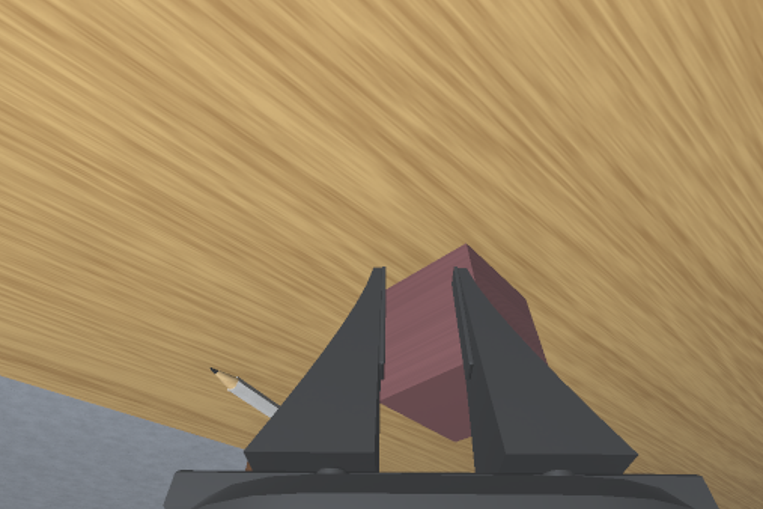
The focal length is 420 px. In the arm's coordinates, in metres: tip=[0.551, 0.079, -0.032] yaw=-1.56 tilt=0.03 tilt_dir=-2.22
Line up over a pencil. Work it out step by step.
Pencil: at (247, 393)
Where the gripper would land: (412, 200)
Gap right in the picture ~ -0.085 m
Gap up in the picture ~ -0.128 m
Picture right, in the arm's axes = (cos(yaw), sin(yaw)) = (cos(-1.56), sin(-1.56)) = (0.011, -1.000)
Picture up, in the arm's axes = (-sin(yaw), cos(yaw)) = (1.000, 0.011)
Move = gap right * picture right + gap up * picture up = -0.085 * (0.011, -1.000) + (-0.128) * (1.000, 0.011) = (-0.129, 0.084) m
Target = tip + move = (0.551, 0.079) + (-0.129, 0.084) = (0.422, 0.163) m
Length of the move = sqrt((-0.129)**2 + 0.084**2) = 0.154 m
Lined up to begin with (within 0.02 m)? 0.154 >= 0.02, so no
